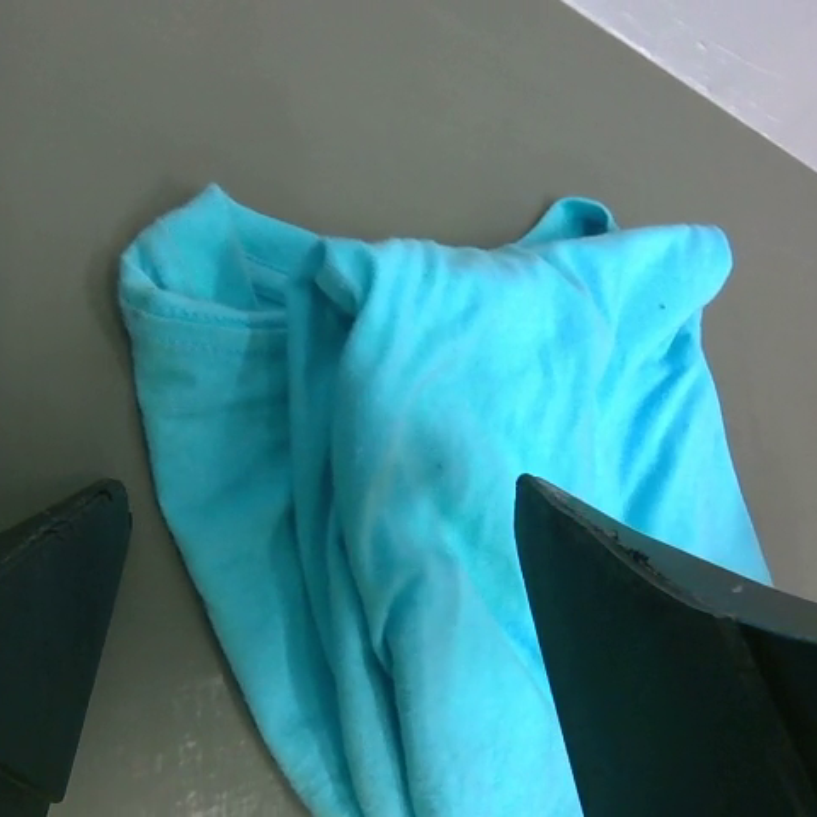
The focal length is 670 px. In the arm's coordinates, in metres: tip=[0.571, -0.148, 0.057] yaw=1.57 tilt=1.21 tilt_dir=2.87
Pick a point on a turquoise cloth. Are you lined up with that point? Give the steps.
Turquoise cloth: at (351, 399)
Going straight down, the gripper lands at: (265, 504)
Error right in the image ≈ 0.011 m
Error up in the image ≈ 0.025 m
Image right, in the arm's axes = (cos(yaw), sin(yaw)) = (cos(1.57), sin(1.57)) = (0.001, 1.000)
Image up, in the arm's axes = (-sin(yaw), cos(yaw)) = (-1.000, 0.001)
Move = error right · image right + error up · image up = 0.011 · (0.001, 1.000) + 0.025 · (-1.000, 0.001) = (-0.025, 0.011) m
New position = tip + move = (0.571, -0.148) + (-0.025, 0.011) = (0.546, -0.137) m
Distance to move = √((-0.025)² + 0.011²) = 0.027 m
Lined up (within 0.02 m)? 0.027 ≥ 0.02, so no
